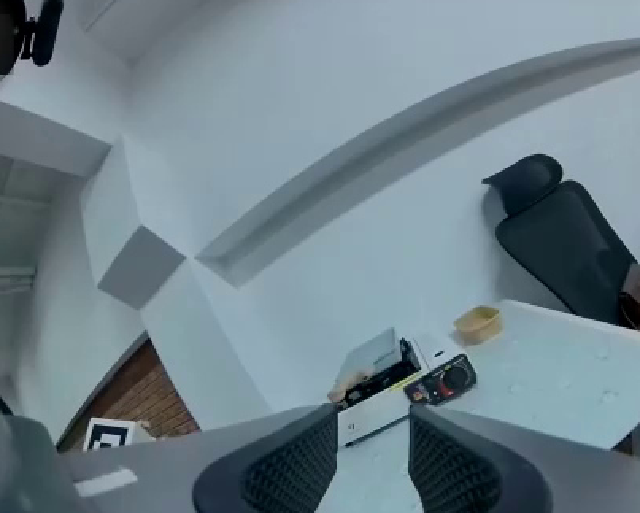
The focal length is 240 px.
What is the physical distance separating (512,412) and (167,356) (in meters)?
1.145

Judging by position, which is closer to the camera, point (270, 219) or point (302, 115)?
point (302, 115)

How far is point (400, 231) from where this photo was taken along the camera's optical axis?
0.842 m

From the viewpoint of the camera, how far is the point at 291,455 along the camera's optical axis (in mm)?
72

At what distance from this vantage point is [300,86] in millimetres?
844

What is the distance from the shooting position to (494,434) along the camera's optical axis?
0.054 m

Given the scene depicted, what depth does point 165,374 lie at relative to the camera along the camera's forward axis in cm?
114.6

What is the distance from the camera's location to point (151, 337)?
0.932m

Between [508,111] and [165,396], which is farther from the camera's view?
[165,396]

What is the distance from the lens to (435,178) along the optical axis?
821 mm

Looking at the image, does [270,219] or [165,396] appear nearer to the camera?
[270,219]

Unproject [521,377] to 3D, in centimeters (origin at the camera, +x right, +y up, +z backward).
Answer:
(33.2, -19.7, -28.1)

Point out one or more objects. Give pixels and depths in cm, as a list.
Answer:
- stove [370,405]: 40.3 cm

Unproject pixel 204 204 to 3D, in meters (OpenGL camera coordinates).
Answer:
(-0.445, 0.205, -0.918)

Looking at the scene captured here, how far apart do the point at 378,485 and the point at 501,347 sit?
15.15 inches

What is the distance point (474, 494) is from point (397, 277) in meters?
0.821

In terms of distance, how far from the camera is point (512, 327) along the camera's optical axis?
448 millimetres

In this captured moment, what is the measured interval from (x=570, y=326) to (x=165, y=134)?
1.568 meters
